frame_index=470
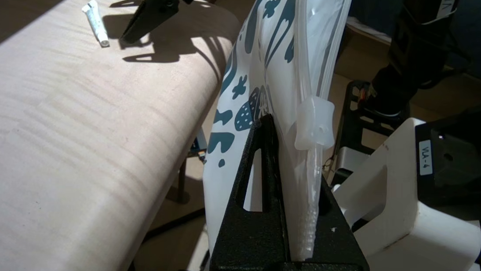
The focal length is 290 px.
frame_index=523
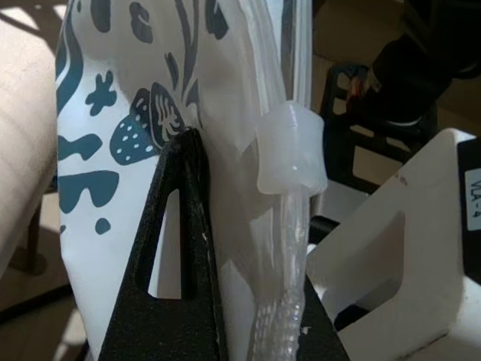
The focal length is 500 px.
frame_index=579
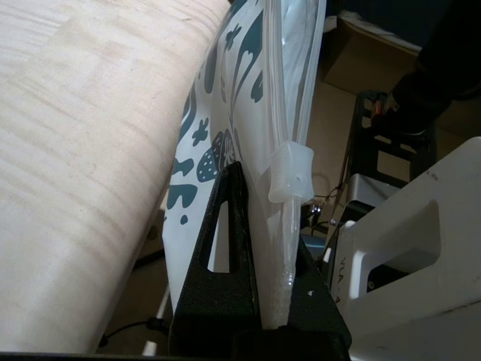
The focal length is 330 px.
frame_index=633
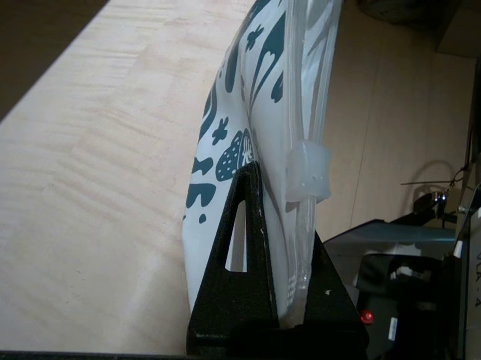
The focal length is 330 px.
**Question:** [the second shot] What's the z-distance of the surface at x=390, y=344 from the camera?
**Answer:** Somewhere near 0.300 m.

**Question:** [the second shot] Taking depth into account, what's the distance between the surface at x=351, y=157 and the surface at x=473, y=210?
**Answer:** roughly 0.333 m

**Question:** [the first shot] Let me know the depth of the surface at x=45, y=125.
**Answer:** Depth: 0.261 m.

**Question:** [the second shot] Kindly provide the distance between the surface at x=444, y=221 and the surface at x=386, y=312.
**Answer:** Looks like 0.066 m.

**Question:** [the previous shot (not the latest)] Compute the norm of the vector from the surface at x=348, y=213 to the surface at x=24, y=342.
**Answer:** They're about 0.435 m apart.

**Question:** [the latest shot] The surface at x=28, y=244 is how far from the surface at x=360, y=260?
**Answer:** My estimate is 0.655 m.

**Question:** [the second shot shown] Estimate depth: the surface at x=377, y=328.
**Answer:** Around 0.322 m.

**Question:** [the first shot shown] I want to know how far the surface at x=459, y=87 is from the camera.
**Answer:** That's 1.316 m.

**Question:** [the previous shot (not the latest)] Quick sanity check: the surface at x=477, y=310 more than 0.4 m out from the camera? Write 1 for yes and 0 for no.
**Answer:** 0

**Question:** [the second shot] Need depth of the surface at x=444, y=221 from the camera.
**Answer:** Looks like 0.296 m.

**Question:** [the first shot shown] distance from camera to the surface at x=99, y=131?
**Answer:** Close to 0.269 m.

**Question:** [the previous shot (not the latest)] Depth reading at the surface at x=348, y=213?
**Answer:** It's 0.496 m away.

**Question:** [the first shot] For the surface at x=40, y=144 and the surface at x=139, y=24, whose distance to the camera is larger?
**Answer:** It would be the surface at x=139, y=24.

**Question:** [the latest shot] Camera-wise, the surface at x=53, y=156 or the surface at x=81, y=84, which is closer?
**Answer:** It looks like the surface at x=53, y=156 is nearer.

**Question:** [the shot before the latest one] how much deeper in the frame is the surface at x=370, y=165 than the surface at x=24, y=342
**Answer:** The surface at x=370, y=165 is farther by 0.388 m.

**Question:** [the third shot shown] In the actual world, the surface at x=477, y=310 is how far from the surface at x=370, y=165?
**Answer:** Somewhere around 0.340 m.

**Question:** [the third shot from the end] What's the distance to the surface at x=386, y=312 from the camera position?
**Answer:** Depth: 0.319 m.

